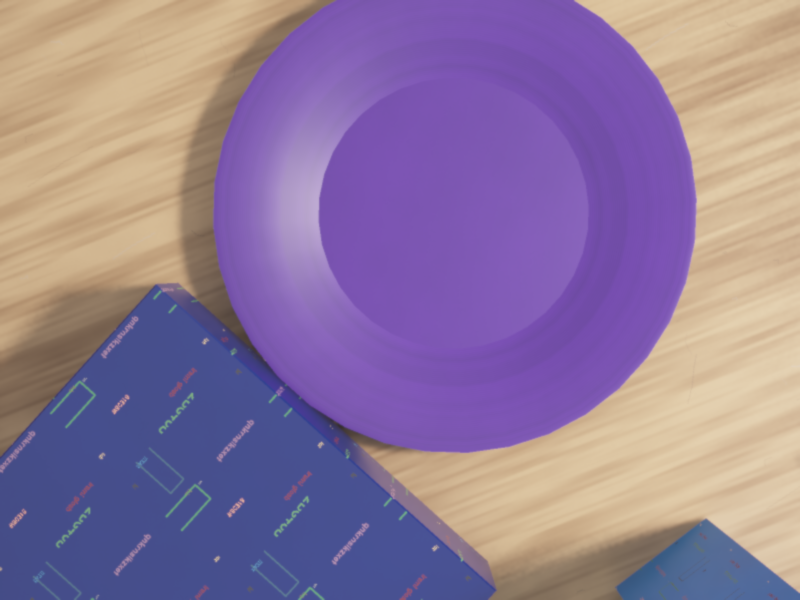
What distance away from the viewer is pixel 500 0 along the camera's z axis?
56.0 centimetres

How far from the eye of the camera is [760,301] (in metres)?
0.580

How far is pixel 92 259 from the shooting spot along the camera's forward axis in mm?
579

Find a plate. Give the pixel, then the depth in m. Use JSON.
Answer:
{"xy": [455, 217], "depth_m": 0.575}

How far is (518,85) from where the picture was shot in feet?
1.877

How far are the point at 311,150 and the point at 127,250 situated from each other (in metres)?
0.106

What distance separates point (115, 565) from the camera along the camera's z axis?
20.78 inches

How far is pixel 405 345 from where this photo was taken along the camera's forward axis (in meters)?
0.576

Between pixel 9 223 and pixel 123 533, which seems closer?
pixel 123 533

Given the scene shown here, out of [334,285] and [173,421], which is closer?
[173,421]

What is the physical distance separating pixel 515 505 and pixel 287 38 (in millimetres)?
258

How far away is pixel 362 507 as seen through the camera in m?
0.527

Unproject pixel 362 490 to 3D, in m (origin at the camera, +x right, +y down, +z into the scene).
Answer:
(-0.017, 0.087, 0.527)

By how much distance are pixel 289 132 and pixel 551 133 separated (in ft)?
0.427

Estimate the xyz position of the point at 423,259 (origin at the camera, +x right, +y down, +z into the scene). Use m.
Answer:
(0.012, -0.020, 0.575)

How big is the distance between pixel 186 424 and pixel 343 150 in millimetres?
156

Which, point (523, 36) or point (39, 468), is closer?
point (39, 468)

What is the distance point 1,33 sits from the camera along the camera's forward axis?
576mm
